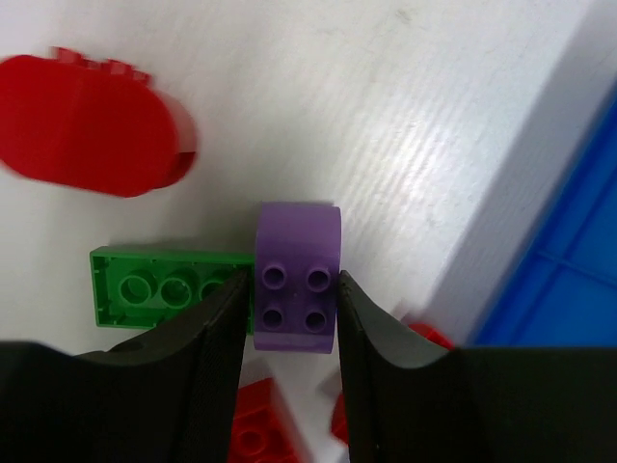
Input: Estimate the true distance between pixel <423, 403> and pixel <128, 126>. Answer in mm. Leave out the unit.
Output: 116
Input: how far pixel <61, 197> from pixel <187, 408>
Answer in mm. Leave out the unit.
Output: 122
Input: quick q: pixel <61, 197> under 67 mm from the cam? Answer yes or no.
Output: No
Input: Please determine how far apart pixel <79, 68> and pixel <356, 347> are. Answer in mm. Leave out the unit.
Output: 115
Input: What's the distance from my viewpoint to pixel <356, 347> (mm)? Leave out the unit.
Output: 83
